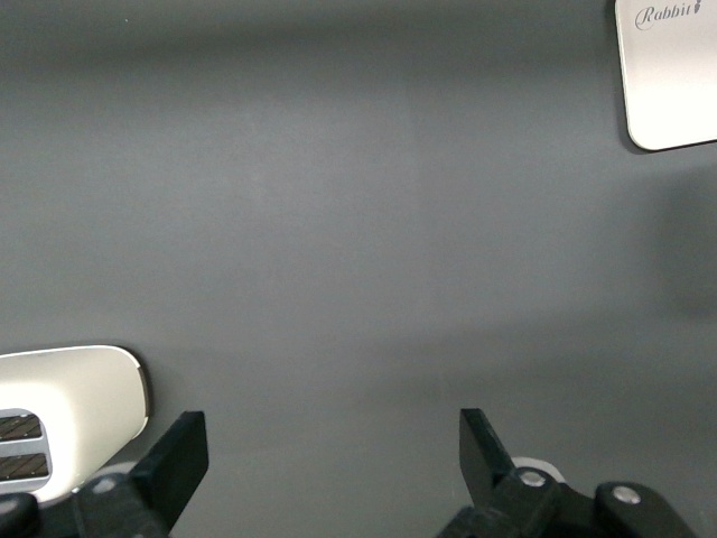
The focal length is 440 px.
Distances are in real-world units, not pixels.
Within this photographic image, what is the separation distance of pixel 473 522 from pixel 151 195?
0.59 m

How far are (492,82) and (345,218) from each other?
10.37 inches

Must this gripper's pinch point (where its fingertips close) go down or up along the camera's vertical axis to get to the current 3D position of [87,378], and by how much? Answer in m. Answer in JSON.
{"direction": "down", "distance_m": 0.056}

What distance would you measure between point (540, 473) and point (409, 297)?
1.593ft

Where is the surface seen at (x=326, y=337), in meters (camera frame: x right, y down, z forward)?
(-0.048, 0.087, 0.594)

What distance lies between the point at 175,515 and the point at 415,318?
0.49 metres

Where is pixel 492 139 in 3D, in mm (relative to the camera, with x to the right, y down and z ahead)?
(173, -179, 576)

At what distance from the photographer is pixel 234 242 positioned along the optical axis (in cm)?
58.1

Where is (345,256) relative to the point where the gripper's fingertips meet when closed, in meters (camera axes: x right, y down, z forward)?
(-0.012, -0.086, 0.421)

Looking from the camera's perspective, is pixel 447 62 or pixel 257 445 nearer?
pixel 447 62

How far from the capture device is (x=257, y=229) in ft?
1.90

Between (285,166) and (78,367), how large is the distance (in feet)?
1.13

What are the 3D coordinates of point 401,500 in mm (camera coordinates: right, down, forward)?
(56, 323, 615)

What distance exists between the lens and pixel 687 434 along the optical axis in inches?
24.20

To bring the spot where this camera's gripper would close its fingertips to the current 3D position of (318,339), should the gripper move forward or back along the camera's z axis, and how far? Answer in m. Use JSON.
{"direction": "forward", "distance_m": 0.429}

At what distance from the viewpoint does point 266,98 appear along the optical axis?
0.57 metres

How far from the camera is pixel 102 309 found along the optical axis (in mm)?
585

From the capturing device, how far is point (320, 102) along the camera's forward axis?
1.862 ft

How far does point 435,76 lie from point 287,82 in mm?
194

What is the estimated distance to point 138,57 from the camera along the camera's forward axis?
0.56m

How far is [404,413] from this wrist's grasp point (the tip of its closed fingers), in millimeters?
465

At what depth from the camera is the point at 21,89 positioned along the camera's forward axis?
0.56m

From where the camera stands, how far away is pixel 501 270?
1.937 ft

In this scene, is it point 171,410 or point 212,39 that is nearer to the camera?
point 212,39
